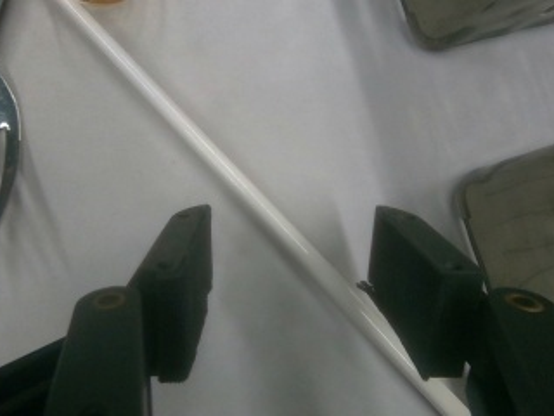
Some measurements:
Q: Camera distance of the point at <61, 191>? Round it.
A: ~4 inches
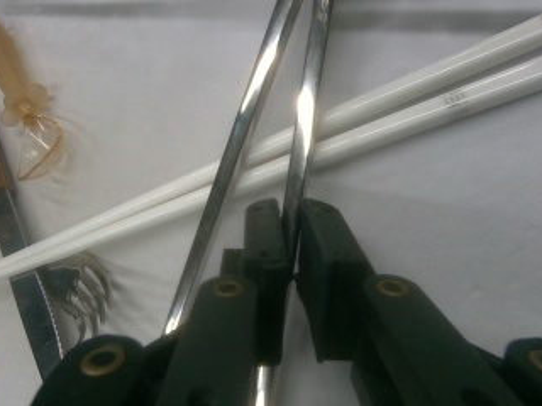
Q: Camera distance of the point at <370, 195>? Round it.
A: ~4 inches
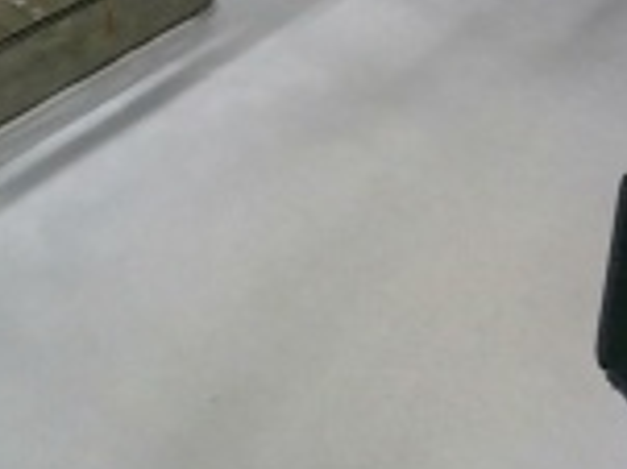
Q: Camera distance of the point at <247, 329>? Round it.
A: ~9 inches
